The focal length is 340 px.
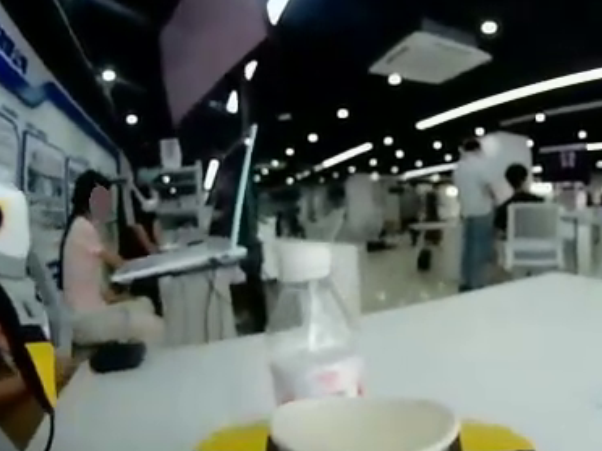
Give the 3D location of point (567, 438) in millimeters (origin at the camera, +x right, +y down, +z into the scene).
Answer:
(213, 171, 176)

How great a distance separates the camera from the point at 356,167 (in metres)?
5.108

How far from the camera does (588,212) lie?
243.8cm

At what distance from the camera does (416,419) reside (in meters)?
0.087

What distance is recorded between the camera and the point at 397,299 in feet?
11.465

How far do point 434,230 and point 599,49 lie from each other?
3507mm

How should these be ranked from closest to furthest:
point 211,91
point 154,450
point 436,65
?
point 154,450 → point 211,91 → point 436,65

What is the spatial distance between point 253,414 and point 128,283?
14.48 inches

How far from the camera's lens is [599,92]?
3.221 meters

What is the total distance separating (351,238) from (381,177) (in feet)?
3.386

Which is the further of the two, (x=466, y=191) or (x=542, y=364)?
(x=466, y=191)

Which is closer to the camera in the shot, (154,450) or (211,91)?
(154,450)

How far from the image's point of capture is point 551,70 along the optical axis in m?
3.023

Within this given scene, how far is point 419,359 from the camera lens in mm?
400

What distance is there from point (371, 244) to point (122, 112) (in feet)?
13.395

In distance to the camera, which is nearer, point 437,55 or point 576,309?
point 576,309

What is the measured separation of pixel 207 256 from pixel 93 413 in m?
0.361

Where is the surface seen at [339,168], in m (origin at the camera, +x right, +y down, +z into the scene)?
(0.555, -0.861, 5.136)

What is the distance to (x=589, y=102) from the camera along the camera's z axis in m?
3.472

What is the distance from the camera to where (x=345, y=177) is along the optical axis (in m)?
5.125

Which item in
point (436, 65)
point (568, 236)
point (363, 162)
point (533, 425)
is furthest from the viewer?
point (363, 162)

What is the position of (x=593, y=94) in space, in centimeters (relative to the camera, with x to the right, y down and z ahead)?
(397.4, -211.8, 333.2)

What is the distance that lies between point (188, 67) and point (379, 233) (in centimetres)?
454.3
